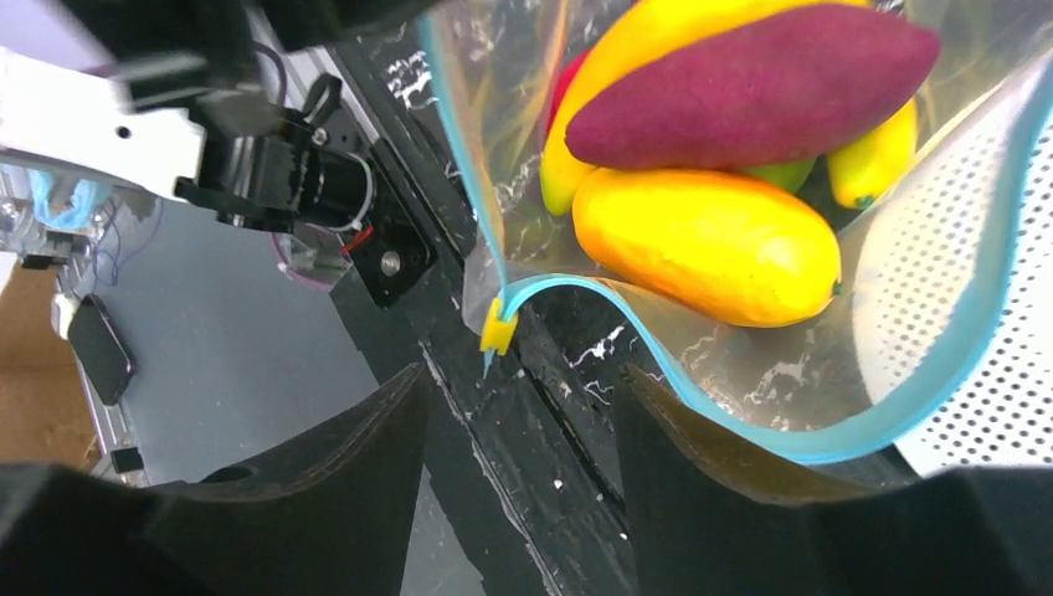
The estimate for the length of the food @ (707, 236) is 108 mm.
